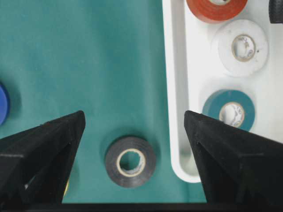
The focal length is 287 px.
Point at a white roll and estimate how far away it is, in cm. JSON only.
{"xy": [243, 47], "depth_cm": 39.9}
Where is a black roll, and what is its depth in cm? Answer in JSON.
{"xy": [130, 161], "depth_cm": 38.3}
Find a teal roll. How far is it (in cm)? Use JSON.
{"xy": [228, 110], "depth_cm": 40.2}
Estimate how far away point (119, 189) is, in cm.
38.2
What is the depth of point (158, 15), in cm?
37.2
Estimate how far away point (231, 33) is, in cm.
37.6
